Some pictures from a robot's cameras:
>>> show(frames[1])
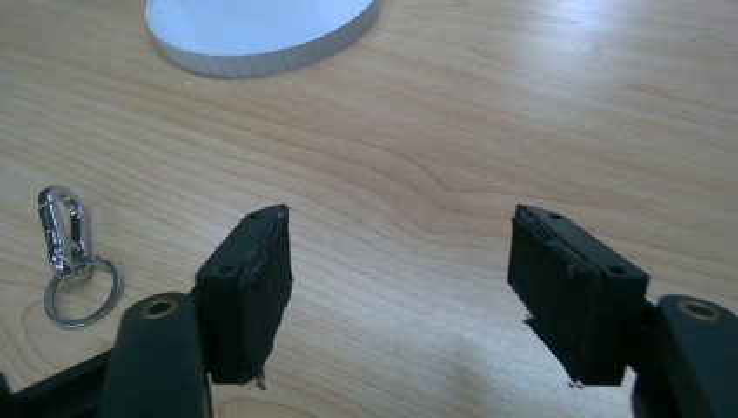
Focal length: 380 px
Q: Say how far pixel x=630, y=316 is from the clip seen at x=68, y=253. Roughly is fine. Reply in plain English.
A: Estimated: 19 cm.
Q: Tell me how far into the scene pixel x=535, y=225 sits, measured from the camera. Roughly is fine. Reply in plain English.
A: Around 9 cm.
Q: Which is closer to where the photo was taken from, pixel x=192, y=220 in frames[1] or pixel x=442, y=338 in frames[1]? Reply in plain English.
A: Pixel x=442, y=338 in frames[1] is closer to the camera.
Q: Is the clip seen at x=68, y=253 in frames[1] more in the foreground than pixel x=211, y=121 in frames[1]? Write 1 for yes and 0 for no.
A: 1
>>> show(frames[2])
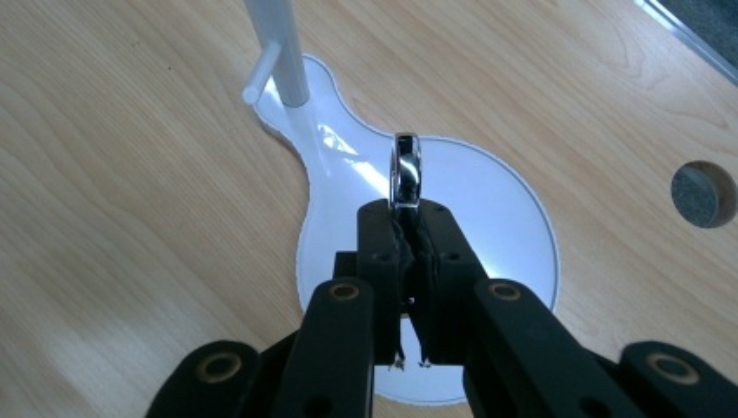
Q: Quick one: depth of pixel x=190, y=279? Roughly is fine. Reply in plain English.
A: Estimated at 25 cm.
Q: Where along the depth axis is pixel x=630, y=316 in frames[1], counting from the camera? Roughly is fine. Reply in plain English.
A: About 7 cm.
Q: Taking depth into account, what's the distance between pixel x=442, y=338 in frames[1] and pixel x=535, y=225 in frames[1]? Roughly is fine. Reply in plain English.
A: Straight line: 7 cm.
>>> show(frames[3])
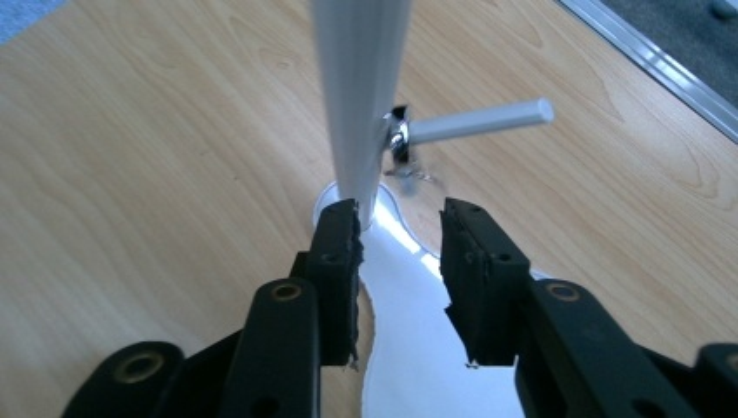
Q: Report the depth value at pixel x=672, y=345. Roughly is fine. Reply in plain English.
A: Roughly 25 cm from the viewpoint.
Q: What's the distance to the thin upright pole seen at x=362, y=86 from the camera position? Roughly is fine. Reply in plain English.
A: It's roughly 10 cm from the lens.
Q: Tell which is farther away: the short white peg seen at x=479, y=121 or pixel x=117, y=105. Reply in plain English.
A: I think pixel x=117, y=105.
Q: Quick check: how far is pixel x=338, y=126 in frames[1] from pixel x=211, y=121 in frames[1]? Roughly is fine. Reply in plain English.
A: Looks like 7 cm.
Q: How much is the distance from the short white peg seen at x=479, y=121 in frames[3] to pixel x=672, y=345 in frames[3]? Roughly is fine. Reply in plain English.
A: My estimate is 24 cm.
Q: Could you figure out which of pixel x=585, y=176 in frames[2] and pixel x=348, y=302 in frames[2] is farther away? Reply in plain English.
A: That's pixel x=585, y=176 in frames[2].
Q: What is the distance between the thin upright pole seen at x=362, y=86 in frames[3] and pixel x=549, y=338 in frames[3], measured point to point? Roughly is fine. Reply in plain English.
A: Roughly 7 cm.
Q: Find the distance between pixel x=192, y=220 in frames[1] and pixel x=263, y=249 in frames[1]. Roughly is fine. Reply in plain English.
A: It's about 12 cm.
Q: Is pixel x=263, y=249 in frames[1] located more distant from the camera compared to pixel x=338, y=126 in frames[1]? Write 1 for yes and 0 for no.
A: 0
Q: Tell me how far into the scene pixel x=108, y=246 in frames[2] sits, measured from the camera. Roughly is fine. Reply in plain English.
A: 25 cm.
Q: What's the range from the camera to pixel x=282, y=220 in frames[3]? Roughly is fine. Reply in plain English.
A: I'd say 26 cm.
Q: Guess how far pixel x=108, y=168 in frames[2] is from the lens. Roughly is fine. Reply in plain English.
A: I'd say 26 cm.
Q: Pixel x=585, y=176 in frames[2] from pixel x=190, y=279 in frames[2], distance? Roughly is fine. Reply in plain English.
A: roughly 28 cm
